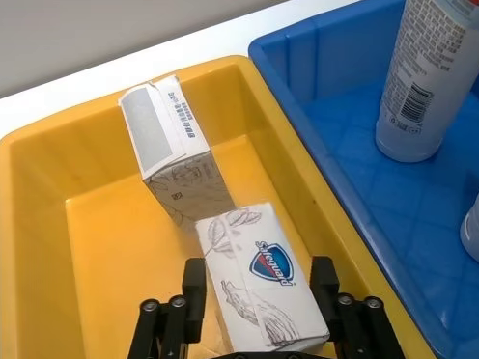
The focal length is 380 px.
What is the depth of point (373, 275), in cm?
17.5
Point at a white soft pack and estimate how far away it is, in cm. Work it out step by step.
Location: (260, 279)
Edge pixels: (216, 296), (300, 269)
Span in the image = sqrt((300 - 216)**2 + (296 - 269)**2) = 88 px
True span ~ 3.5 cm
Distance from the camera = focal length * true span / span in the image = 380 * 3.5 / 88 = 15.1 cm
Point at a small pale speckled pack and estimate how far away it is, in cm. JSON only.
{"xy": [170, 154], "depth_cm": 16.1}
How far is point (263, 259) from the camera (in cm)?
15.0
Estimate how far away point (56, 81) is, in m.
0.35
